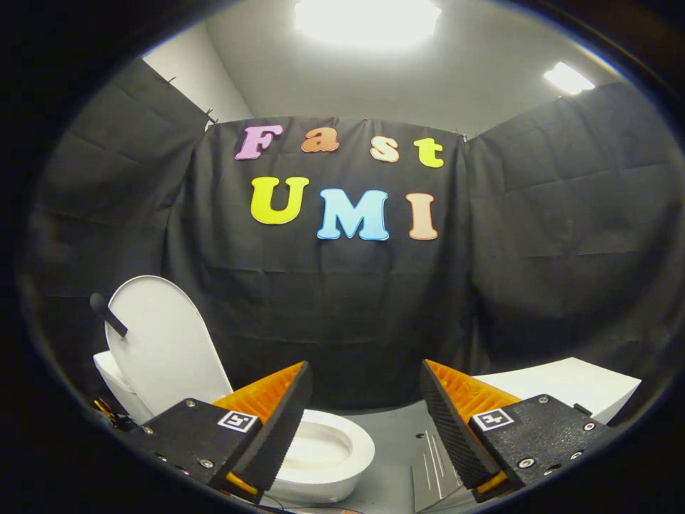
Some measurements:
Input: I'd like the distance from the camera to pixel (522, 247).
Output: 81 cm
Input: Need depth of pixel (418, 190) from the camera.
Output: 127 cm
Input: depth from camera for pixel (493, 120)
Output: 145 cm
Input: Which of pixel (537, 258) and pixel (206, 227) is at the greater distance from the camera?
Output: Pixel (206, 227)
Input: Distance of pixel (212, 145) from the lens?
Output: 124 cm
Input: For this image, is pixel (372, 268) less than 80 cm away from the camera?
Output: No
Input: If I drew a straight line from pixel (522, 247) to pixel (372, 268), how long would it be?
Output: 75 cm
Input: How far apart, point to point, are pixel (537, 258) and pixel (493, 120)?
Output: 172 cm
